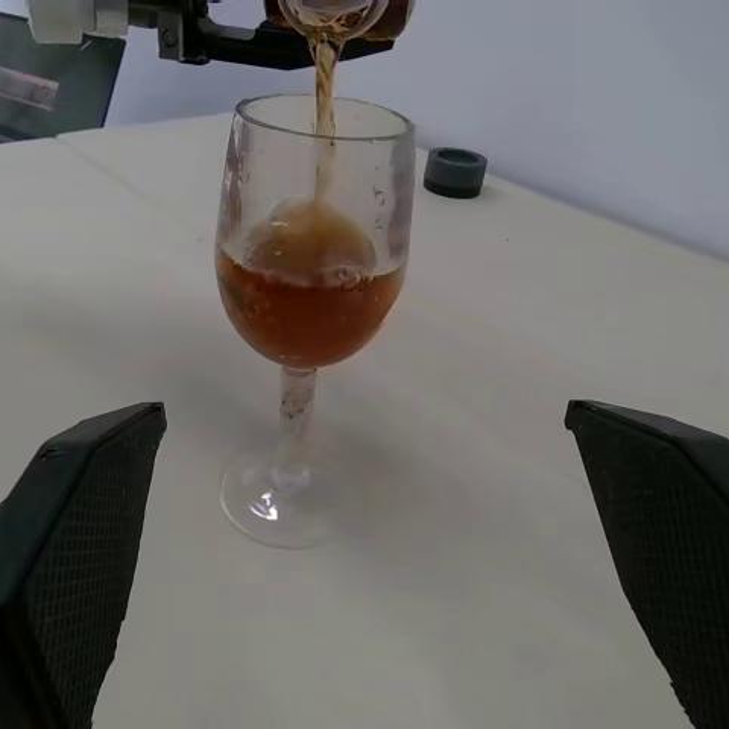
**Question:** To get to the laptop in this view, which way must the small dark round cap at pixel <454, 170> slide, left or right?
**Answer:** left

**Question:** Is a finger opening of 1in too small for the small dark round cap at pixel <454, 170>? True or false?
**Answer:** true

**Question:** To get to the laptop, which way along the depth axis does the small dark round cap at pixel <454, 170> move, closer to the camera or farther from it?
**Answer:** farther

